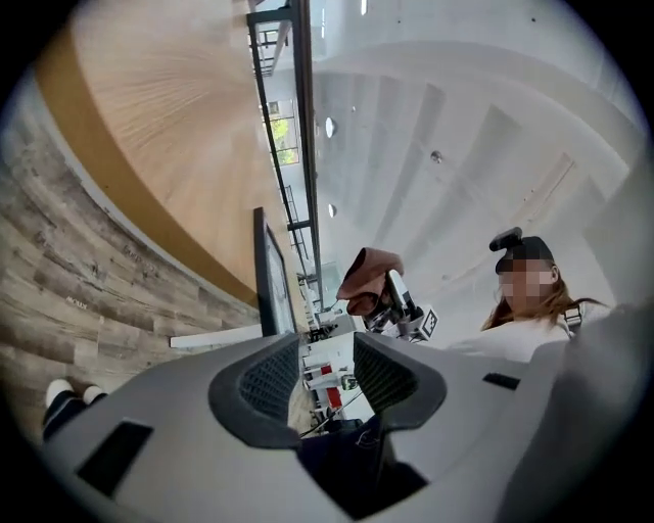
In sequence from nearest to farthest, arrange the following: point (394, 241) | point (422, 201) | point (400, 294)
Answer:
point (400, 294)
point (422, 201)
point (394, 241)

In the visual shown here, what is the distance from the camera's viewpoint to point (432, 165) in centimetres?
257.9

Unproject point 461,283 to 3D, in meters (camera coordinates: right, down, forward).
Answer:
(2.671, 0.479, 2.449)

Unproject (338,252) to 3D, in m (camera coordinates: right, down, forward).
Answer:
(0.620, -0.296, 7.118)

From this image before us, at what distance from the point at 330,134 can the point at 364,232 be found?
3910 mm

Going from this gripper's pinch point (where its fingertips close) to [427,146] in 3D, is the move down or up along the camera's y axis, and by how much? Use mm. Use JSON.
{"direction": "up", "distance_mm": 2456}

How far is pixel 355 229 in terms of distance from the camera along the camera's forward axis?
674.2cm

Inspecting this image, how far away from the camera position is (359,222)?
21.058 ft

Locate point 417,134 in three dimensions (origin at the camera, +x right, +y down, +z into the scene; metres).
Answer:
(2.065, -2.808, 2.602)

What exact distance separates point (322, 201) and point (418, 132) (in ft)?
18.904

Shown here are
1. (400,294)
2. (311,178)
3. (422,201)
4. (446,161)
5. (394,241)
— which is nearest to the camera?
(400,294)

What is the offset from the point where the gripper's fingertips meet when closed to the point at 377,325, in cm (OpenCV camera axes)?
(10.3, 8.8, 19.5)

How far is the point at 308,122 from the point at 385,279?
2.965 ft

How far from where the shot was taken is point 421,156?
2.768 m

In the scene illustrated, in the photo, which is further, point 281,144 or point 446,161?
point 281,144

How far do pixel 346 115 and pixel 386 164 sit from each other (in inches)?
117.03

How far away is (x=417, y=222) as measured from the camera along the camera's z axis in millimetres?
3514

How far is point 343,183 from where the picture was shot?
6532 millimetres

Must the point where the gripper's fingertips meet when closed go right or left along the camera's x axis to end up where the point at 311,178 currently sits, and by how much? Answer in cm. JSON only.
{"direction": "left", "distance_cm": 10.5}

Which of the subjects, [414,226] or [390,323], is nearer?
[390,323]

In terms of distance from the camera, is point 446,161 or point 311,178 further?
point 446,161

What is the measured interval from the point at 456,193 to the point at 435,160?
1.013 m

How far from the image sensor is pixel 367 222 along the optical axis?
19.236ft

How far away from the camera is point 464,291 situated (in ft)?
7.893

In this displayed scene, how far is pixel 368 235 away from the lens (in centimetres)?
607.4

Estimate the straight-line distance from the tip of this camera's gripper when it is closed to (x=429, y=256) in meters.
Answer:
4.109

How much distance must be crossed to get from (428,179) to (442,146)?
768mm
